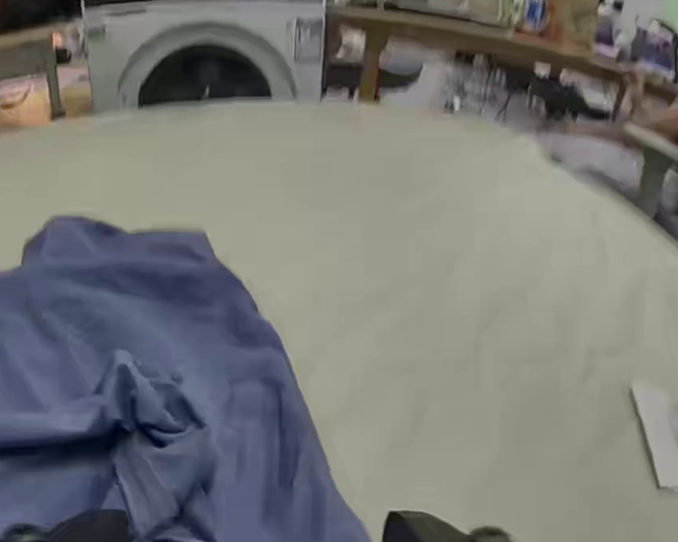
In this photo, does the point at x=52, y=22 lie less than 47 inches from the point the shot was taken from?
yes

In this photo, does the point at x=544, y=60 lie less than 21 inches from the point the shot was taken from?
no

In this photo, does the point at x=408, y=403 lie less than 23 inches from the point the shot was taken from?
yes

In this photo, does the point at x=71, y=132 lie less than 40 inches from the point the shot was taken from?
yes

In this photo, does the point at x=300, y=499 lie less than 16 inches from the point the shot was taken from?
yes

